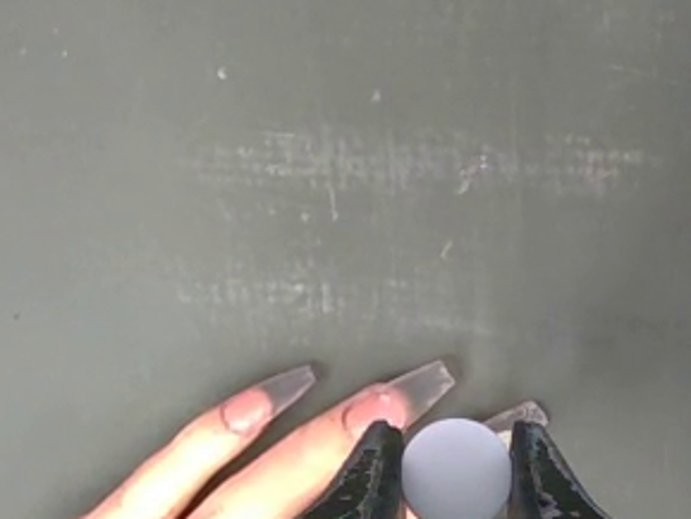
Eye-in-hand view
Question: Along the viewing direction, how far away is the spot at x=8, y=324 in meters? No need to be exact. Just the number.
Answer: 0.23

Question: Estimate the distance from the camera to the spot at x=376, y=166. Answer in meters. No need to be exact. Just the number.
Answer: 0.18

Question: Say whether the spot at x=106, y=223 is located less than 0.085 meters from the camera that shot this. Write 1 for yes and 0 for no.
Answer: 0

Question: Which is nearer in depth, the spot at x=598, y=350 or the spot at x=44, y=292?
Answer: spot at x=598, y=350

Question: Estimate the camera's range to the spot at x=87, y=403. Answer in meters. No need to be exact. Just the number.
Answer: 0.23

